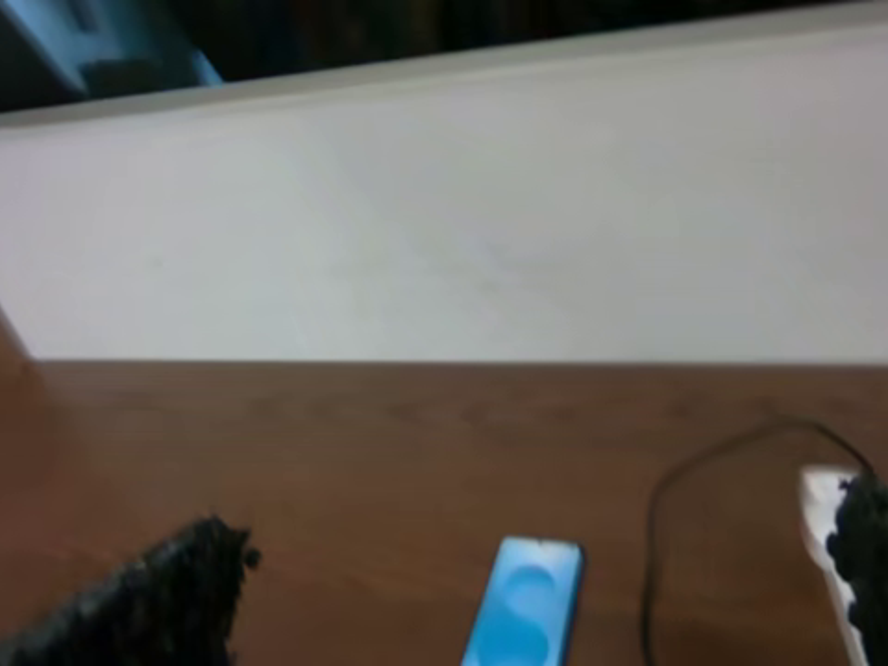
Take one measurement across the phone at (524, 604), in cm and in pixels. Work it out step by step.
True span ≈ 7.3 cm
Edge pixels: (483, 597), (572, 614)
Span in pixels = √((572 - 483)² + (614 - 597)²) = 91 px
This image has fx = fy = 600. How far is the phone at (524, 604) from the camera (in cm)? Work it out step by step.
Depth = focal length · true span / span in pixels = 600 · 7.3 / 91 = 48.1 cm
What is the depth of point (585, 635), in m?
0.453
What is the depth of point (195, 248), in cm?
80.2
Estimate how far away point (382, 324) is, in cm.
80.0
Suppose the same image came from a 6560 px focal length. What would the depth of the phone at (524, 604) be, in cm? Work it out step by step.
Depth = focal length · true span / span in pixels = 6560 · 7.3 / 91 = 526.2 cm
